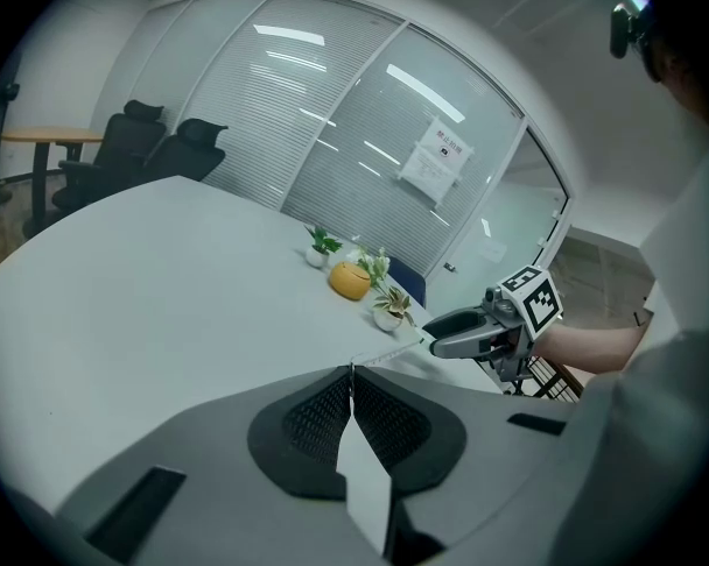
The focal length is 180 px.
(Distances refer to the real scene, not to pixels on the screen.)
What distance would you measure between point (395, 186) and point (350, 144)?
0.374 metres

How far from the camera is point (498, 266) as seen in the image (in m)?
1.515

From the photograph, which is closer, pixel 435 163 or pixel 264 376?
pixel 264 376

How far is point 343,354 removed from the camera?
0.816 feet

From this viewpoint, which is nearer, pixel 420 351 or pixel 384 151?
pixel 420 351

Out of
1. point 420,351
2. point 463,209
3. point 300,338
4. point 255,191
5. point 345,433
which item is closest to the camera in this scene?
point 345,433

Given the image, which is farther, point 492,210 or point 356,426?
point 492,210

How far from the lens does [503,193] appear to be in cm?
142.3

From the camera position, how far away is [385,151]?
90.2cm

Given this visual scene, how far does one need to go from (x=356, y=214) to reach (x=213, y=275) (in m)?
0.958

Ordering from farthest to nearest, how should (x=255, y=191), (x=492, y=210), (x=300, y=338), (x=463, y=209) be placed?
(x=492, y=210) > (x=463, y=209) > (x=255, y=191) > (x=300, y=338)

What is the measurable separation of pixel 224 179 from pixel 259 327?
125.0cm

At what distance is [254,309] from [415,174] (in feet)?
3.703

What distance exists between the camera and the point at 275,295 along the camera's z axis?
276 mm

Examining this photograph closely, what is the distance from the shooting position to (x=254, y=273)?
0.952 ft

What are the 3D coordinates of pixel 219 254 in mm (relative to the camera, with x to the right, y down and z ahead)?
(-245, -52, 272)

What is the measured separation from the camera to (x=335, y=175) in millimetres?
953

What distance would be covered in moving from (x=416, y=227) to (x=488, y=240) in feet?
3.767

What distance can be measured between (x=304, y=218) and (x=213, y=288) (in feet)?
3.114

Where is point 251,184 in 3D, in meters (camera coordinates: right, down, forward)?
(-0.651, -0.625, 0.928)

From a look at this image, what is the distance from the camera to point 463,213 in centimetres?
106.1

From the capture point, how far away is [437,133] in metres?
0.835

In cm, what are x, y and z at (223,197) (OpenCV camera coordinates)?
(-50.0, -32.8, 53.7)
